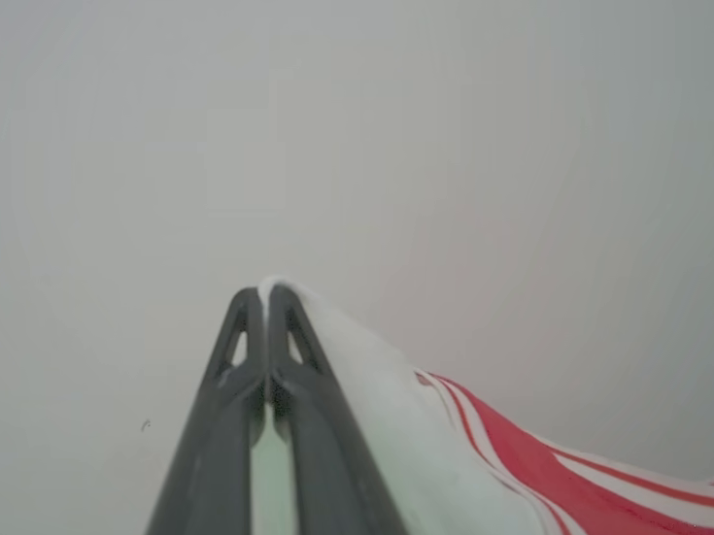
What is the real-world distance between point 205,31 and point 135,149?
0.358 ft

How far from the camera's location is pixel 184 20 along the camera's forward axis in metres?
0.34

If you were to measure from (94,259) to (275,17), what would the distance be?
0.797 feet

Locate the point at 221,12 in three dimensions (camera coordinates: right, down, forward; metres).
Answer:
(-0.106, -0.204, 0.353)

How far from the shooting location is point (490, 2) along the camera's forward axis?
411 millimetres

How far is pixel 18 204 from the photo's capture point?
326 mm

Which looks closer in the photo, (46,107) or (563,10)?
(46,107)

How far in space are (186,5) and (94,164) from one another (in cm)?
14.6

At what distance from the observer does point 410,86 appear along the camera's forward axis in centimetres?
41.0

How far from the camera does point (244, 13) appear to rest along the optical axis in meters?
0.36

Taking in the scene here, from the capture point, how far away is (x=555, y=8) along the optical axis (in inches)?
16.64

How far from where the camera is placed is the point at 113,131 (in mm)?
340

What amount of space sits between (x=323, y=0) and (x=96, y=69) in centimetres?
19.1

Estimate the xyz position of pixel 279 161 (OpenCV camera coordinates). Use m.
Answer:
(-0.064, -0.088, 0.388)

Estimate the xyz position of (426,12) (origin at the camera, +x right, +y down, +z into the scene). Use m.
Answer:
(0.059, -0.214, 0.400)

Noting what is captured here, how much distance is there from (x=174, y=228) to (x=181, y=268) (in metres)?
0.03

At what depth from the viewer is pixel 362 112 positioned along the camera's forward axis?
0.40m

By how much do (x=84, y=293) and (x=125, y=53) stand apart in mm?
192

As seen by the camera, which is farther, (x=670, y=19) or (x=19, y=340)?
(x=670, y=19)

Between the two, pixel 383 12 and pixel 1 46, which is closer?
pixel 1 46

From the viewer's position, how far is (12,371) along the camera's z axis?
13.10 inches
